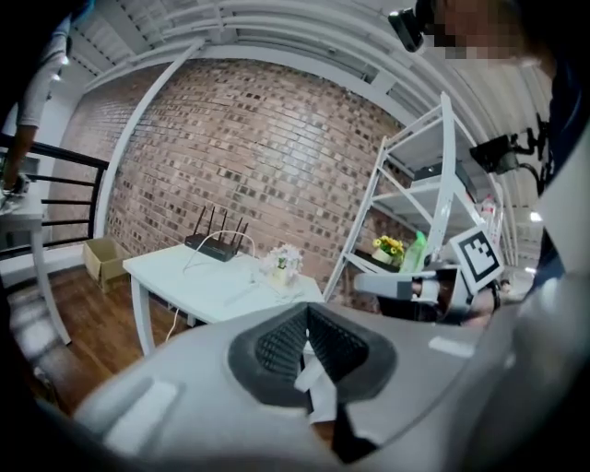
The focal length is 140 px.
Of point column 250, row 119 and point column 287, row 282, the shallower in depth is point column 287, row 282.
